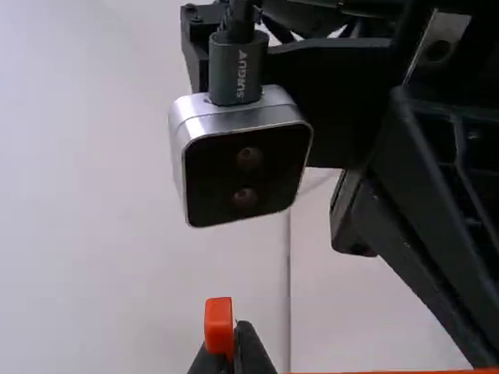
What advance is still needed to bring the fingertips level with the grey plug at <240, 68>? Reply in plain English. Only counting the approach direction, the grey plug at <240, 68> is forward of the fingertip plane by 41 mm.
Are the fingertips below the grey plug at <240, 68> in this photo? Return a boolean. True.
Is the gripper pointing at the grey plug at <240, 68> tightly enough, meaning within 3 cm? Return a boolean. False
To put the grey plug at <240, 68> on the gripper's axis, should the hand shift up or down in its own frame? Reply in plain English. For pointing at the grey plug at <240, 68>, the required vertical shift in the gripper's frame is up.
